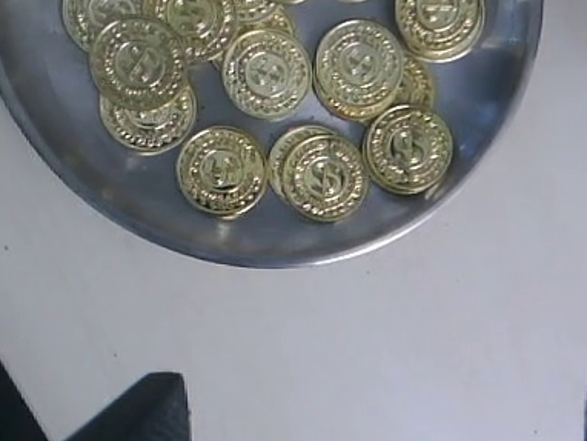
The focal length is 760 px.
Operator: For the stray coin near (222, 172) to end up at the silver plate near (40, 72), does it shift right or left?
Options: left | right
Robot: left
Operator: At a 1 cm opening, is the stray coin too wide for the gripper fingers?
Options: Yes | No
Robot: Yes
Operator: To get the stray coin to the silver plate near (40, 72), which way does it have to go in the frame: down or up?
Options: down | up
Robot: up
